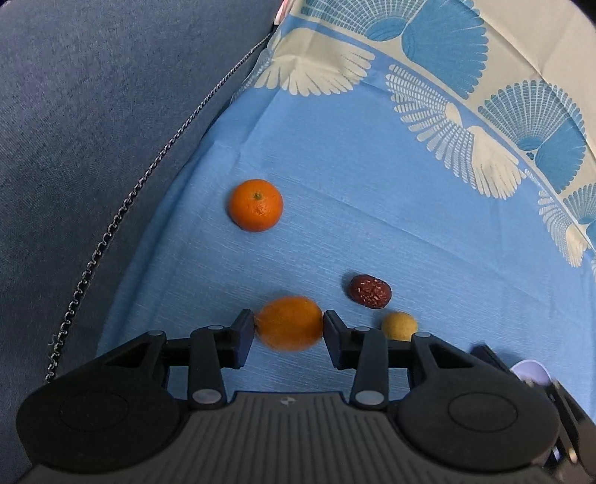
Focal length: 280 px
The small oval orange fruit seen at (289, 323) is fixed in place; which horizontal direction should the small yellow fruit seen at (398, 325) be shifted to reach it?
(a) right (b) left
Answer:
(b) left
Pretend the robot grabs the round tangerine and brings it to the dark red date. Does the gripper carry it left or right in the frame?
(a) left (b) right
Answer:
(b) right
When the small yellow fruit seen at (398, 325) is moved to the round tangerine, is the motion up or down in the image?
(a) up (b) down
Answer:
(a) up
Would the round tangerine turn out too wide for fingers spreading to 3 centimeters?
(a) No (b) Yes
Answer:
(b) Yes
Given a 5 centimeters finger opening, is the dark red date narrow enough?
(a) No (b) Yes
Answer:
(b) Yes
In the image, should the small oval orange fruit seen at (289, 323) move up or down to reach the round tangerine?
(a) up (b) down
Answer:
(a) up
